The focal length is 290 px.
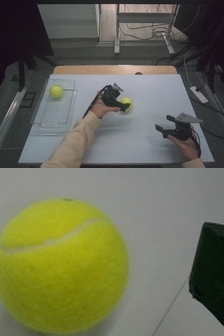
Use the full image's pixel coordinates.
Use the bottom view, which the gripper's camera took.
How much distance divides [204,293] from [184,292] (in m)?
0.11

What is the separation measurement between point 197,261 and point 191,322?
0.342 feet

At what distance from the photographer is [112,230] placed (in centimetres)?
13.5

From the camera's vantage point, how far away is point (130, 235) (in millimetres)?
208

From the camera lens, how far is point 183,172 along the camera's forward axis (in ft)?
0.82

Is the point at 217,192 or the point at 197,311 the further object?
the point at 217,192

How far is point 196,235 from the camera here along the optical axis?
0.735 feet

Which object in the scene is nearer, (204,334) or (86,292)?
(86,292)

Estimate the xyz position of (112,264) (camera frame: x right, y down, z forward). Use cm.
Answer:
(-0.1, 0.5, 12.7)

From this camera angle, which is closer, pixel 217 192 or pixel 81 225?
pixel 81 225

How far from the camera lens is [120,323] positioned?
17.7 centimetres

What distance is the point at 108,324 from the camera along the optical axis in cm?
17.4

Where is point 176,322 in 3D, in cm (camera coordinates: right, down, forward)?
(3.8, 4.3, 18.9)

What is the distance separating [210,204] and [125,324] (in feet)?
0.39

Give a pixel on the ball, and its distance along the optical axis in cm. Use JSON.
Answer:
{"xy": [61, 265], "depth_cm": 11.7}

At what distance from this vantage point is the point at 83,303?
121 mm

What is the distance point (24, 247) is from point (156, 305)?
0.329 ft

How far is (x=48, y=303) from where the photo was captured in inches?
4.65
